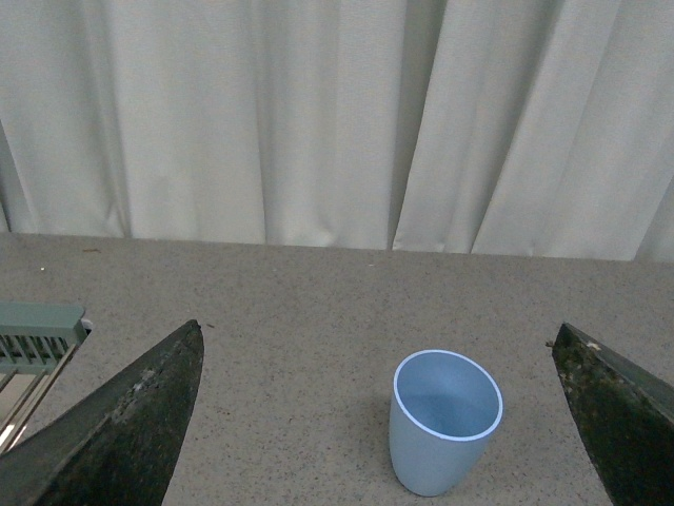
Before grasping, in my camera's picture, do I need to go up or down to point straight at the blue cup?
down
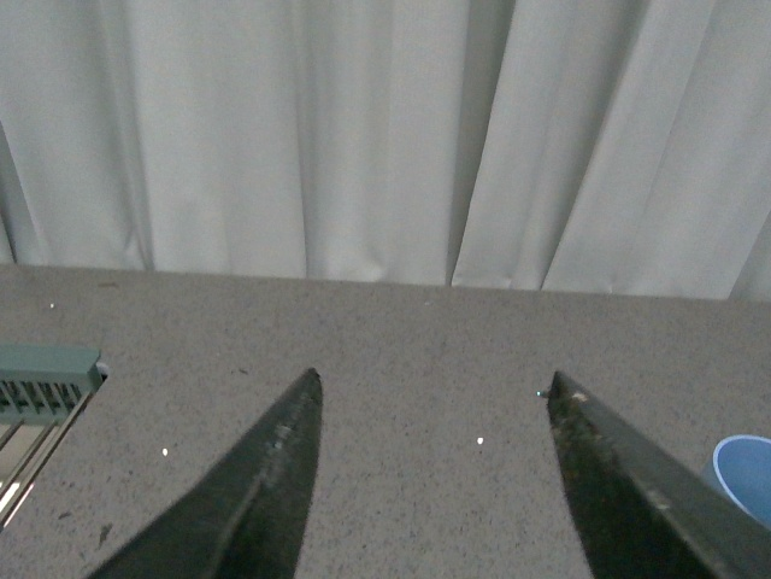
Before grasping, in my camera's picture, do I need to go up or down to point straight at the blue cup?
down
